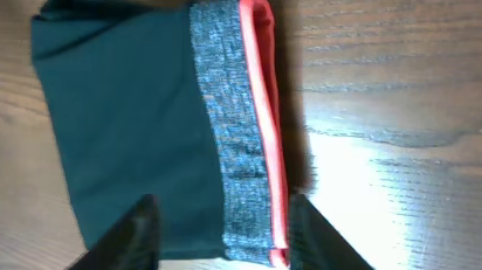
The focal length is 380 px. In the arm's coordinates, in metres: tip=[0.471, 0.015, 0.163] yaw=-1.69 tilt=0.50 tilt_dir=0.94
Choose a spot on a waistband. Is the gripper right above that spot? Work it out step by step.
Waistband: at (246, 180)
Spot straight below the gripper: (341, 93)
Error right in the image ≈ -0.053 m
Error up in the image ≈ -0.058 m
Image right, in the arm's axes = (cos(yaw), sin(yaw)) = (cos(-1.69), sin(-1.69)) = (-0.119, -0.993)
Image up, in the arm's axes = (-sin(yaw), cos(yaw)) = (0.993, -0.119)
Move = error right · image right + error up · image up = -0.053 · (-0.119, -0.993) + (-0.058) · (0.993, -0.119) = (-0.051, 0.060) m
New position = tip + move = (0.471, 0.015) + (-0.051, 0.060) = (0.420, 0.075) m
Distance to move = √((-0.051)² + 0.060²) = 0.079 m
Lined up (within 0.02 m)? 0.079 ≥ 0.02, so no
